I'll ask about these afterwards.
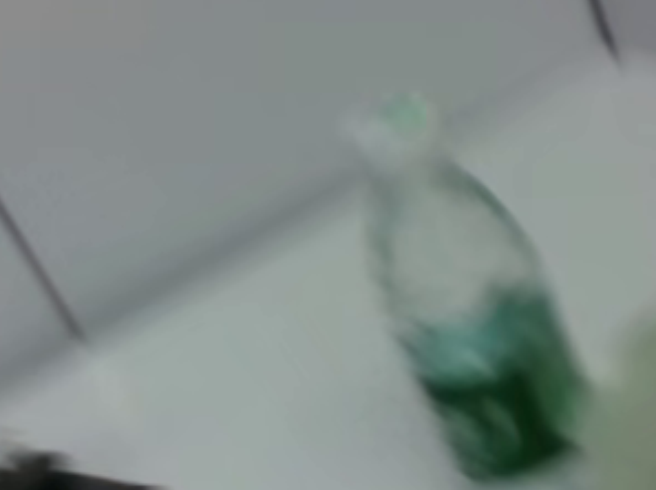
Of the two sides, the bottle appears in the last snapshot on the right.
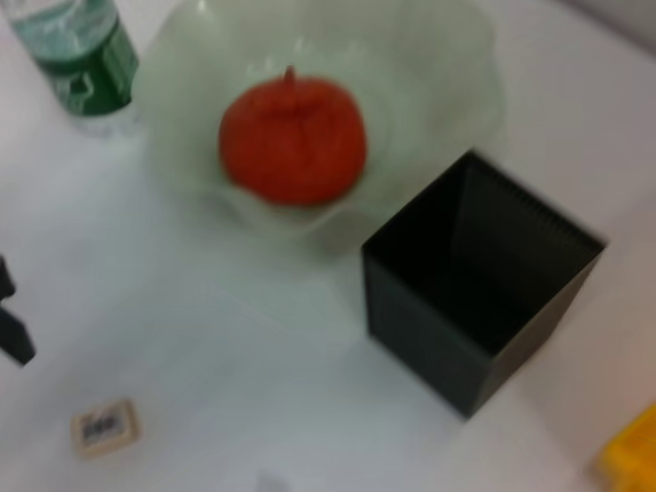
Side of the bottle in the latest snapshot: left.
